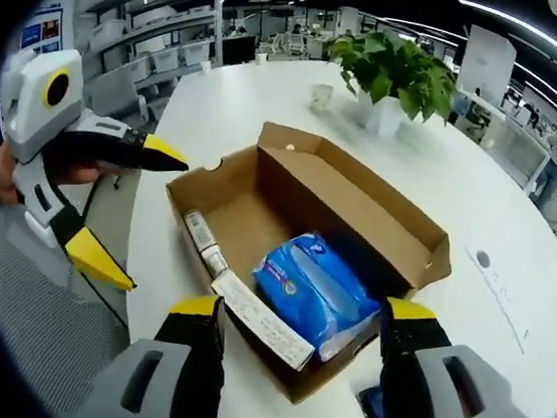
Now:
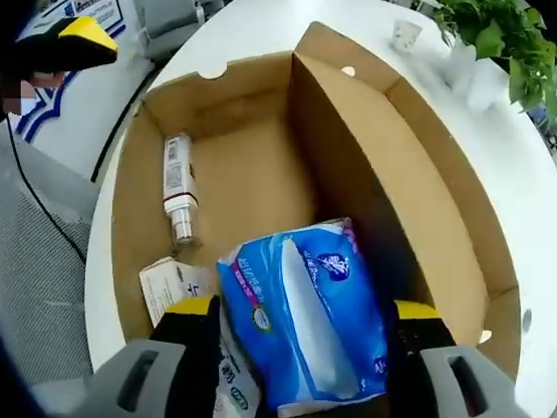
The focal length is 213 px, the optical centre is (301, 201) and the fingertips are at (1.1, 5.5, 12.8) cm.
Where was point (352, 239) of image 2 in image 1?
[321, 237]
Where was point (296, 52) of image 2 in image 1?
[259, 145]
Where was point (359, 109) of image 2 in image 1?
[305, 169]
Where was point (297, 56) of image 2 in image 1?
[260, 147]
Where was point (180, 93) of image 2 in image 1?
[191, 183]
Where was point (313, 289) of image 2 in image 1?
[313, 262]
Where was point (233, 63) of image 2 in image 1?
[225, 158]
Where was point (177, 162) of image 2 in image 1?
[200, 226]
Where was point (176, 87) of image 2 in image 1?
[189, 179]
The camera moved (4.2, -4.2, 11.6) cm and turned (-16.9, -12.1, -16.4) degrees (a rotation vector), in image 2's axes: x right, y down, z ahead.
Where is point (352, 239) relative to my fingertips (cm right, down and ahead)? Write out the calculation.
Same point in image 1: (321, 237)
Lens distortion: small
With the camera's turn undone = (321, 237) rotated by (16.9, 12.1, 16.4) degrees = (365, 185)
Disparity in y = 185 - 239 = -54 px
Pixels from centre = 185 - 201 = -16 px
Depth = (focal length * move down - pixels from centre * move ahead) / disparity = (213 * (-4.2) - (-16) * 11.6) / (-54) = (-894.6 - (-185.6)) / (-54) = -709 / (-54) = 13.1 cm
Right of the camera = (x - centre x) * depth / focal length = (352 - 301) * 13.1 / 213 = 3.1 cm
Down from the camera = (y - centre y) * depth / focal length = (239 - 201) * 13.1 / 213 = 2.3 cm
Offset = (right, down, depth) - fingertips = (3.1, 2.3, 13.1) - (1.1, 5.5, 12.8) = (2.0, -3.2, 0.3) cm
Is that point where the fingertips would close? no
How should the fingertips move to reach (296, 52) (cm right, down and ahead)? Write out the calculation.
Same point in image 1: (259, 145)
Lens distortion: significant, but it mostly cancels in the depth
With the camera's turn undone = (259, 145) rotated by (16.9, 12.1, 16.4) degrees = (331, 67)
Disparity in x = 331 - 296 = 35 px
Pixels from centre = 331 - 301 = 30 px
Depth = (focal length * move right - pixels from centre * move ahead) / disparity = (213 * 4.2 - 30 * 11.6) / 35 = (894.6 - 348) / 35 = 546.6 / 35 = 15.6 cm
Right of the camera ~ -0.5 cm
Down from the camera ~ -13.3 cm
Offset = (right, down, depth) - fingertips = (-0.5, -13.3, 15.6) - (1.1, 5.5, 12.8) = (-1.6, -18.8, 2.8) cm
Is that point where the fingertips would close? no
